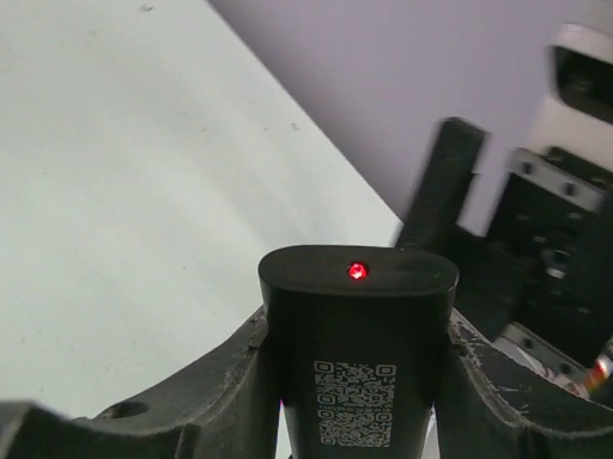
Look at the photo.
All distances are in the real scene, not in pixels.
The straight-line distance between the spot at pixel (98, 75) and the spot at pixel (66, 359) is 0.366 m.
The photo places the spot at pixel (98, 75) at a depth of 0.659 m.
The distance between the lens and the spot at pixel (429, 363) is 0.127 m.
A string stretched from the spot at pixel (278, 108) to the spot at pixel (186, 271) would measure 0.390 m.
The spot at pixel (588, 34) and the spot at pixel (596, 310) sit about 0.109 m from each other.
